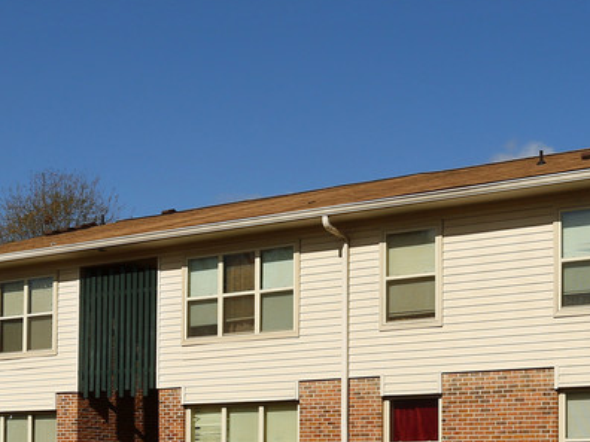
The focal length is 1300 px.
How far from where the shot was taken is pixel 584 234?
776 inches

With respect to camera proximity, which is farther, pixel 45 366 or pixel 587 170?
pixel 45 366

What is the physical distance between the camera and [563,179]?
19.1 metres

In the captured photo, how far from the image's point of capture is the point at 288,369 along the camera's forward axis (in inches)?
892

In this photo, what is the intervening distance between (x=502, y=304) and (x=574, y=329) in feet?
4.34

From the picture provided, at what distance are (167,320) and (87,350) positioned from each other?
2.04 m

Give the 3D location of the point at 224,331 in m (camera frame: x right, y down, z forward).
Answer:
(-1.28, 2.03, 23.75)

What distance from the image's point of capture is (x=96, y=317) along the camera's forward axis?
2555cm

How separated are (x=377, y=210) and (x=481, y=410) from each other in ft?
12.1

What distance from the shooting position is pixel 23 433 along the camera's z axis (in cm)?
2653

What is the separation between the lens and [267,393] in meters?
22.9

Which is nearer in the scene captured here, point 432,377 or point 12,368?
point 432,377

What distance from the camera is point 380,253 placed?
71.5ft

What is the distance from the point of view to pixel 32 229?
201ft

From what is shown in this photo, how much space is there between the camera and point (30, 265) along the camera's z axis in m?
26.5

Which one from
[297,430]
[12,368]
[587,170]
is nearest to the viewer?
[587,170]

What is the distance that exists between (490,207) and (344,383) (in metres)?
3.90

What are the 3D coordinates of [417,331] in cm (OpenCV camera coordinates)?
(202, 181, 2110)

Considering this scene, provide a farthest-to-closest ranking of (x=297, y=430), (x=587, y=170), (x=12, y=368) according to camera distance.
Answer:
(x=12, y=368) → (x=297, y=430) → (x=587, y=170)

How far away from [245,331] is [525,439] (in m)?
6.05

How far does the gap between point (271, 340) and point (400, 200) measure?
3857mm

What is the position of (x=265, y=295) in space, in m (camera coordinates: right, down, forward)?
(-0.51, 1.35, 23.30)
